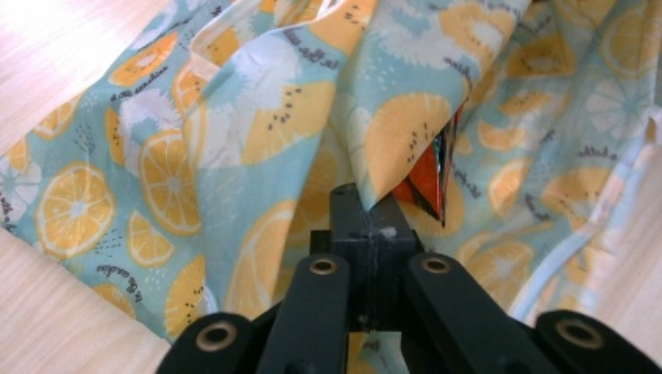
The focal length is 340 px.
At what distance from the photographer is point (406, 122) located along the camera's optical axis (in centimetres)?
10.7

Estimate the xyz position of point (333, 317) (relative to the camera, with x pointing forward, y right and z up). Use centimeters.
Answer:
(5.8, 0.0, -2.2)

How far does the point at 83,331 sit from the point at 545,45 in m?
0.35

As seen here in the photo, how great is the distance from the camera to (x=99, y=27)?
312 mm

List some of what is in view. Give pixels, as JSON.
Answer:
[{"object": "cloth bag", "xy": [234, 133]}, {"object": "packet", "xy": [425, 183]}]

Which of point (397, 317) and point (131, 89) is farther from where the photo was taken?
point (131, 89)

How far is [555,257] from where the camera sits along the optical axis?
0.20 m

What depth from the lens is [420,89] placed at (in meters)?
0.11

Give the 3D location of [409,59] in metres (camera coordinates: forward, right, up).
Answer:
(0.112, 0.026, 0.042)

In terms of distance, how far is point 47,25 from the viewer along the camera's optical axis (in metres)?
0.32

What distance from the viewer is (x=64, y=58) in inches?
11.70

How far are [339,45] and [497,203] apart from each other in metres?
0.16

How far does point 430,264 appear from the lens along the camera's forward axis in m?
0.08

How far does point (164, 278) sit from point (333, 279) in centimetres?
16.4

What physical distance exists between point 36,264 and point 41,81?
16.6cm

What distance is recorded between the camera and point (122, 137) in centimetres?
19.3

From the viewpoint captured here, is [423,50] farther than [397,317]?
Yes

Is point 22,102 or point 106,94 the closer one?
point 106,94
